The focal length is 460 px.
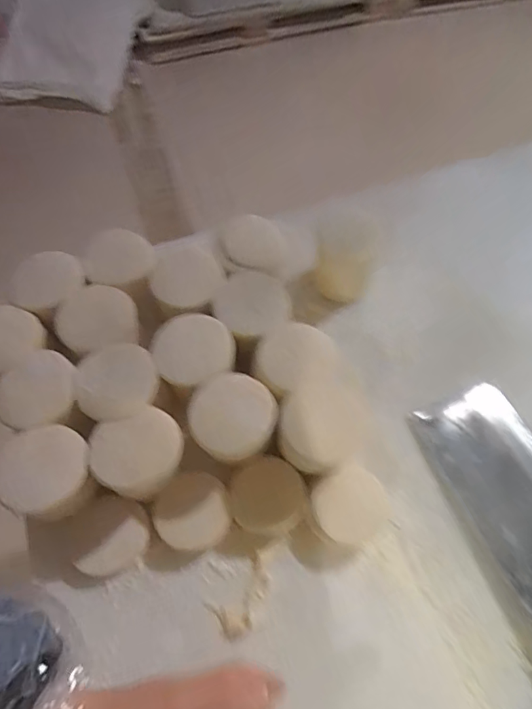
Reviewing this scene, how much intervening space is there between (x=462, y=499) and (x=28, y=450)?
0.39 m

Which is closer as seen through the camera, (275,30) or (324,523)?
(324,523)

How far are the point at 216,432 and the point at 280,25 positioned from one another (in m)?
1.49

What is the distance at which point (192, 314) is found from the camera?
1.350 ft

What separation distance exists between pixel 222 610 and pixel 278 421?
16.4 cm

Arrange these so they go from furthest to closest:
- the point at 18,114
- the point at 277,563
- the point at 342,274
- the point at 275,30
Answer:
the point at 18,114, the point at 275,30, the point at 342,274, the point at 277,563

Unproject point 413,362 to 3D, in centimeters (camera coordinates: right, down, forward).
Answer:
(15.6, 0.8, 48.8)

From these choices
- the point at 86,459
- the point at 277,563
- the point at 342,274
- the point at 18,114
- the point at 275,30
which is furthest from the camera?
the point at 18,114

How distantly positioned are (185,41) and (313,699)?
63.59 inches

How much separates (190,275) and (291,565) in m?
0.31

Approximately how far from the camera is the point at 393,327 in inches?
19.63

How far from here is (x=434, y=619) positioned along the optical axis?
390 millimetres

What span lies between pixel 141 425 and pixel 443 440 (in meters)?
0.29

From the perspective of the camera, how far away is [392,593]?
0.40 m

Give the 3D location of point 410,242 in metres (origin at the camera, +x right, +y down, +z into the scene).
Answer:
(0.159, -0.123, 0.506)

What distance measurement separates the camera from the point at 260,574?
394mm

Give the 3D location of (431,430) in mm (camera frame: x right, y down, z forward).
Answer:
(166, 76, 463)

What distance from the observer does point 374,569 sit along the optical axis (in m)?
0.40

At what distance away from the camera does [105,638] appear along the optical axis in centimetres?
37.7

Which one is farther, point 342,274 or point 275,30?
point 275,30

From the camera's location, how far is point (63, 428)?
37.1 centimetres

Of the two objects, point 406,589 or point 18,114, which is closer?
point 406,589

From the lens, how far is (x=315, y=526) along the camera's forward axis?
1.294ft
